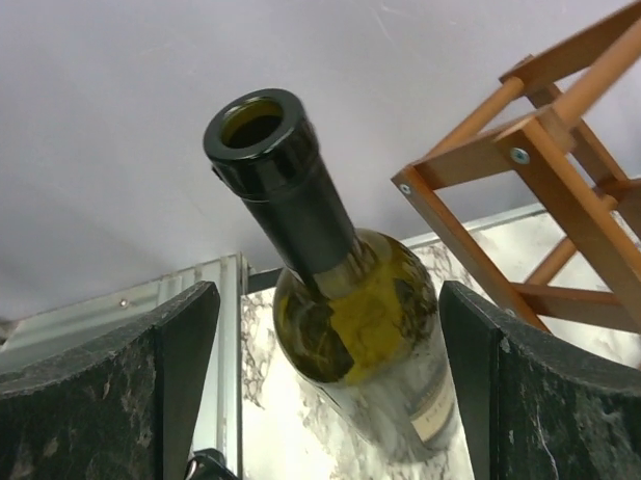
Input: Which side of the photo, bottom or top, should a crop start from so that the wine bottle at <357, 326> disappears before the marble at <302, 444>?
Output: top
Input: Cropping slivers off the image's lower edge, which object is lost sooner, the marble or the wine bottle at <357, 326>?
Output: the marble
